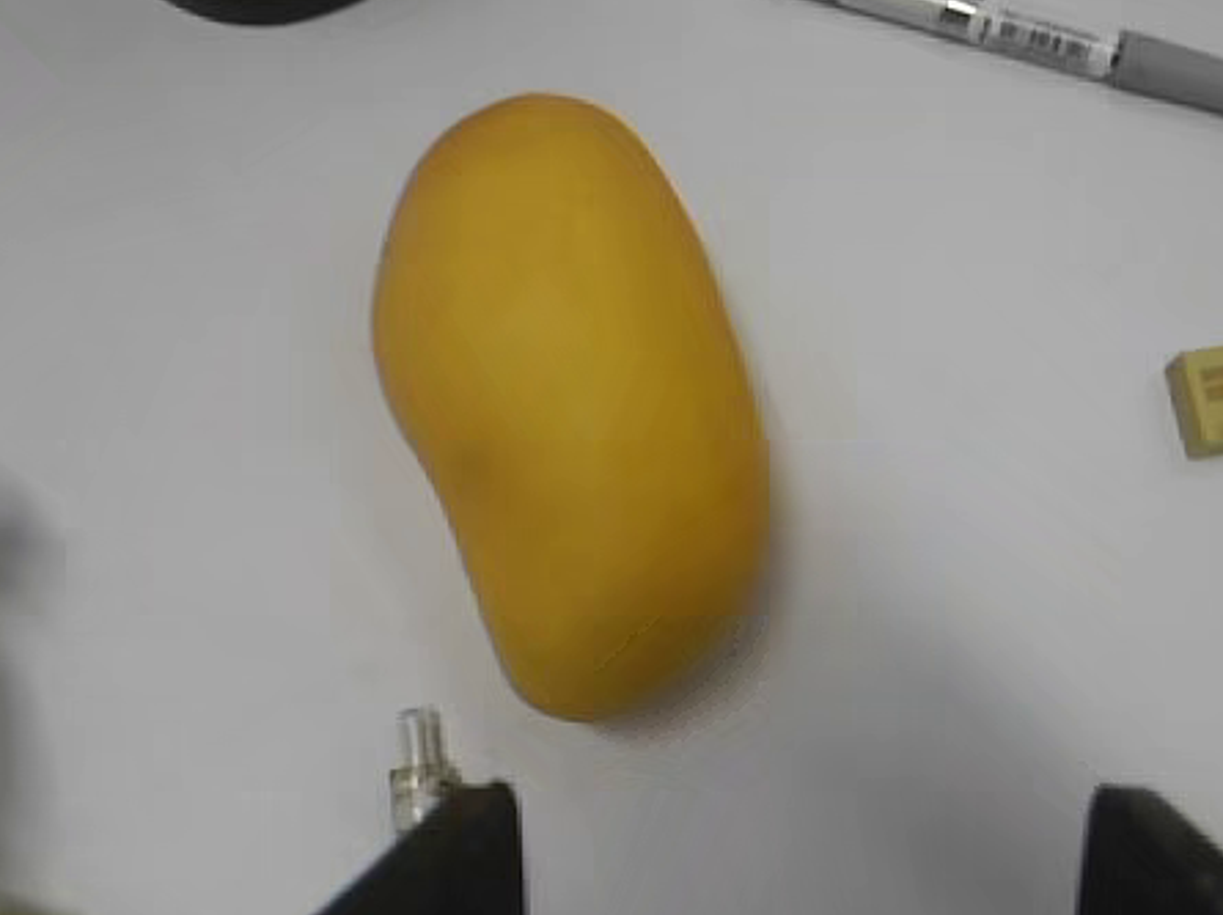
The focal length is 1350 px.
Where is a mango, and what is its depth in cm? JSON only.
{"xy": [564, 377], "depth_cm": 22.8}
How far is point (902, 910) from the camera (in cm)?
26.1
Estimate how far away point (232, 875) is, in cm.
25.5
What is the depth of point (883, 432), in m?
0.284
